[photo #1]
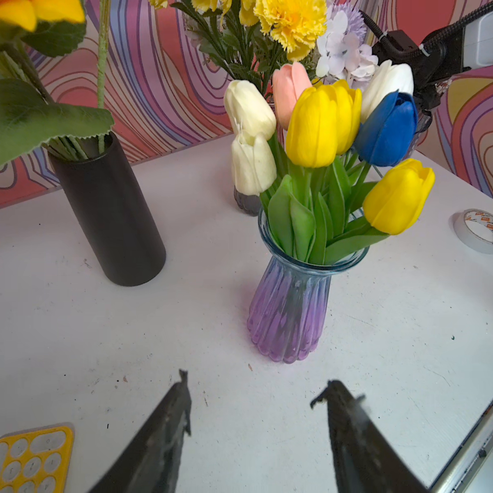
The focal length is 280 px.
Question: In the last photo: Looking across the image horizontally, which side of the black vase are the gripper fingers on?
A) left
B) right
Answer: B)

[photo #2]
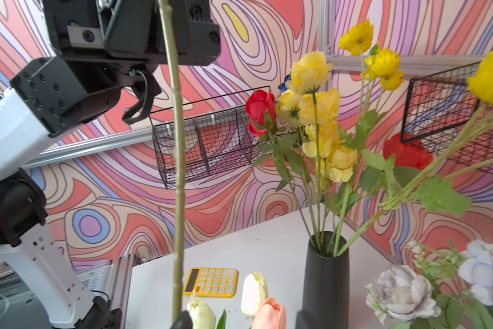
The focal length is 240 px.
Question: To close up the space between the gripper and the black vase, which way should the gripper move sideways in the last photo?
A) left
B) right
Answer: B)

